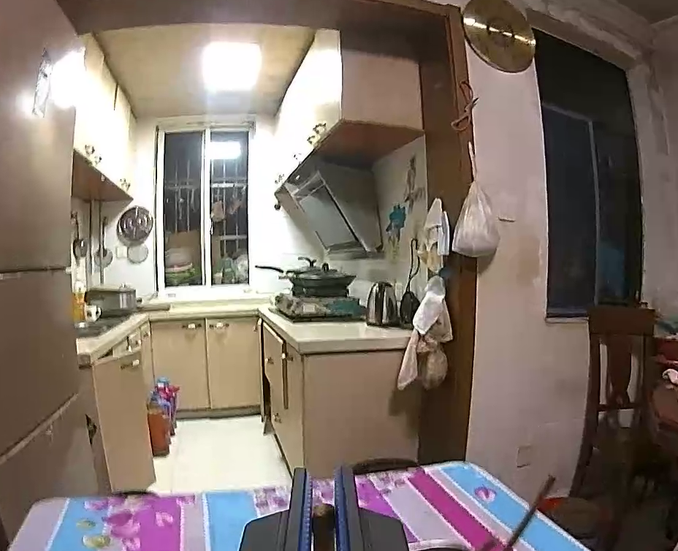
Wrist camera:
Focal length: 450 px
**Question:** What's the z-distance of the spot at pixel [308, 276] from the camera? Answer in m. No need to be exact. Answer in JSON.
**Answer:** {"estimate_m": 2.4}

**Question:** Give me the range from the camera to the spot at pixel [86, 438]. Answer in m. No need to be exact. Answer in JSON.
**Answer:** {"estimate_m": 1.1}

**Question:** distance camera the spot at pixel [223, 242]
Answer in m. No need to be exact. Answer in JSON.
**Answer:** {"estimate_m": 3.6}

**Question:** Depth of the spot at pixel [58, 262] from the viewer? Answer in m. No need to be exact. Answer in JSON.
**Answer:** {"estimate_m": 1.0}

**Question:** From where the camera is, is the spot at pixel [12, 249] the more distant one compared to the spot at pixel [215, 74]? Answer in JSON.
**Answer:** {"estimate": false}

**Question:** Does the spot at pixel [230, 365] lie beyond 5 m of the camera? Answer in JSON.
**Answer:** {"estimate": false}

